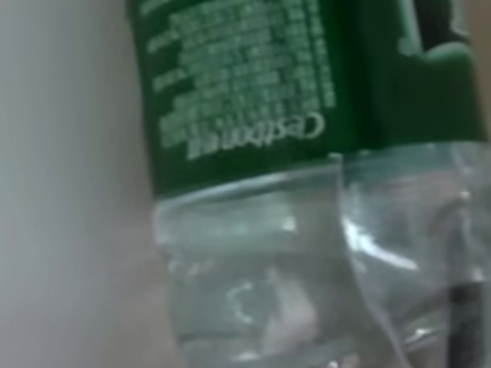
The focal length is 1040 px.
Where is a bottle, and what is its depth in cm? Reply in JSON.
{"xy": [334, 218], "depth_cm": 15.8}
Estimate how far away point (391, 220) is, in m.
0.16
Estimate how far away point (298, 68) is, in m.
0.16
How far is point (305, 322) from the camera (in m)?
0.16
